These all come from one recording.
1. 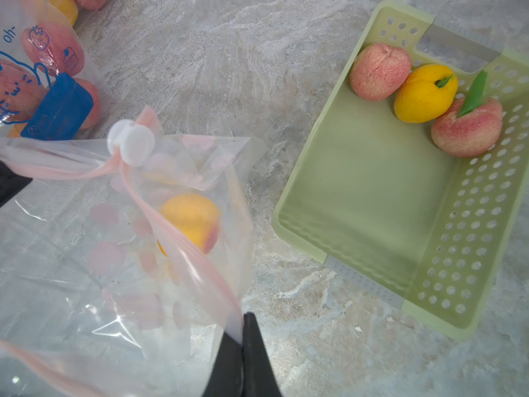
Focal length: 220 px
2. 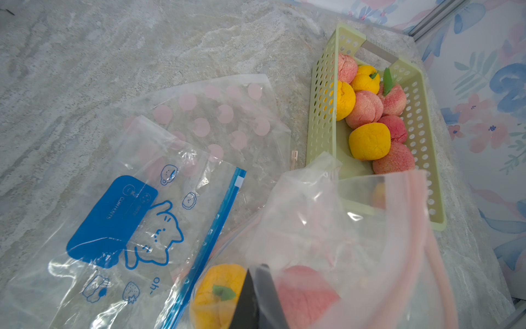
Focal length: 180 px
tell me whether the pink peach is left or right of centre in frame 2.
right

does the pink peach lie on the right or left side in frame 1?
left

